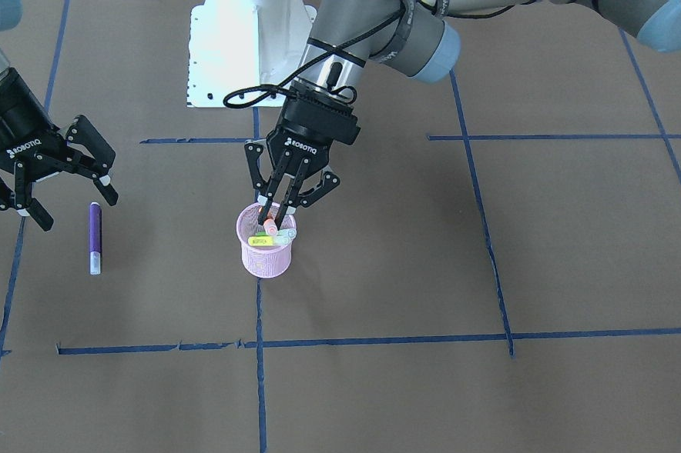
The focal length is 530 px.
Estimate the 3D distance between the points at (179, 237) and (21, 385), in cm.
33.3
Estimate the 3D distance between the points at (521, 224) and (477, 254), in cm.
10.8
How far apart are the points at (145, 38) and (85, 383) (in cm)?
71.0
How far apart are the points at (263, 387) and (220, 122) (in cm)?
51.4
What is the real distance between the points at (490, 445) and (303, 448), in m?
0.277
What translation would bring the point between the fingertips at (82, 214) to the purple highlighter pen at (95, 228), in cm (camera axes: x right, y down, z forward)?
-7.8, -0.9, 24.9
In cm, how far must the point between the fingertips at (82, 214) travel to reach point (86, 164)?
6.7
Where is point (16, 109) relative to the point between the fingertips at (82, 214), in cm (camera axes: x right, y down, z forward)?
-2.2, -9.2, -11.2
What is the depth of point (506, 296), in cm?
88.6
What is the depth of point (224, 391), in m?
0.804
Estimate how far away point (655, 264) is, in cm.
92.6
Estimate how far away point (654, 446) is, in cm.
79.5
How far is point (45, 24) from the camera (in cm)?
108.7
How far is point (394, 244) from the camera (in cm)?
92.0
